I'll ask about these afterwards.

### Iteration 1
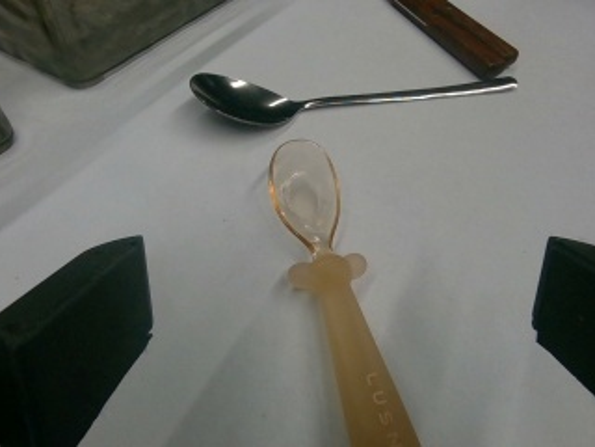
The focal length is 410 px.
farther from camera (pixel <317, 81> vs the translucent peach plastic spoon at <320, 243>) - pixel <317, 81>
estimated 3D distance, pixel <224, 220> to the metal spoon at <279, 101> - 7.0 centimeters
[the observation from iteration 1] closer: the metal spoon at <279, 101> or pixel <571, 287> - pixel <571, 287>

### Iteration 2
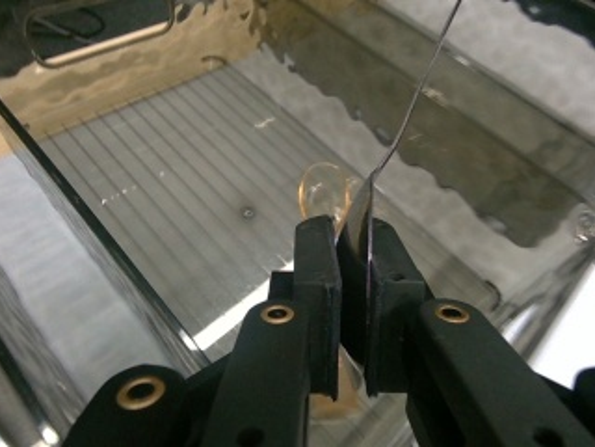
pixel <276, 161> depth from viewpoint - 25.0 centimeters
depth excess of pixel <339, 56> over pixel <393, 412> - 4.5 centimeters
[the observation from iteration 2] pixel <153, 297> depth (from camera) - 11.4 centimeters
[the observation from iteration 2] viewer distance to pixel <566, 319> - 21.6 centimeters
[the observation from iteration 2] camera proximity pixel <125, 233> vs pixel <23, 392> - pixel <23, 392>
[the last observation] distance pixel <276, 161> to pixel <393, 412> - 15.3 centimeters
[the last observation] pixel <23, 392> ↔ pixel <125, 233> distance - 12.0 centimeters
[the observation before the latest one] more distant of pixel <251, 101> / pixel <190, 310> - pixel <251, 101>
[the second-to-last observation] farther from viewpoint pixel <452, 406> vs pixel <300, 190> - pixel <300, 190>
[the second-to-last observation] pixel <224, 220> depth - 15.9 centimeters
